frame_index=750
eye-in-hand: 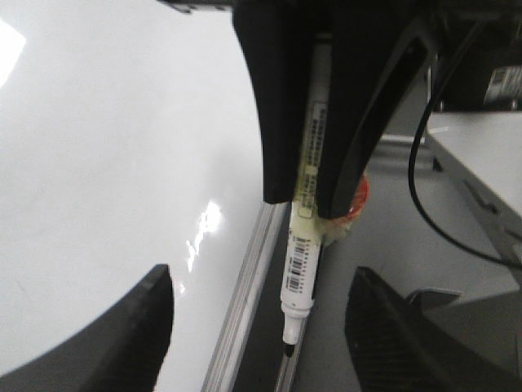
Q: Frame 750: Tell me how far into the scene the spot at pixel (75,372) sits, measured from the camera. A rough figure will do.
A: About 0.06 m from the camera.
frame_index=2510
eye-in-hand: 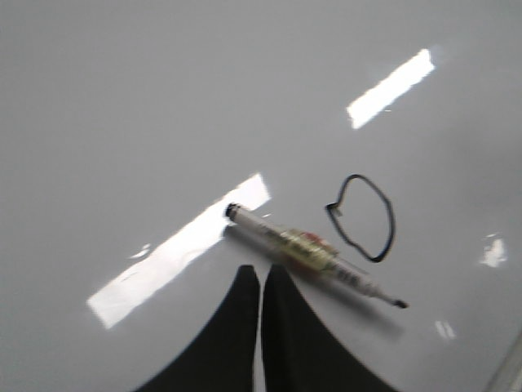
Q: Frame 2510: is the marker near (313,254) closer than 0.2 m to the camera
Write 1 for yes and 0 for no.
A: 0
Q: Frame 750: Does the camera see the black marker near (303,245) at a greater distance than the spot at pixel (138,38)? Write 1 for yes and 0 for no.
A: 0
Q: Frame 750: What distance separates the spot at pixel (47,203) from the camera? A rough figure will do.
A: 0.26 m or so.
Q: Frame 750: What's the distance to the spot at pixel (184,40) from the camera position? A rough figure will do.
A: The spot at pixel (184,40) sits about 0.33 m away.
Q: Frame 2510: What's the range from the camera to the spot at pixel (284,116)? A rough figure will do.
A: It's about 0.38 m away.
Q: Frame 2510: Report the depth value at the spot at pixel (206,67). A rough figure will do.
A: It's about 0.40 m away.
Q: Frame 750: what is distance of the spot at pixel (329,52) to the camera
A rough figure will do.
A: I'd estimate 0.11 m.
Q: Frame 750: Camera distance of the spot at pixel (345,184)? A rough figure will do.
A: The depth is 0.13 m.
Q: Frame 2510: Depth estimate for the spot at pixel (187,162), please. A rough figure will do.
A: Its depth is about 0.34 m.
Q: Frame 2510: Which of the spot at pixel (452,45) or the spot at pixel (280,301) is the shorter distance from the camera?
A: The spot at pixel (280,301), it seems.
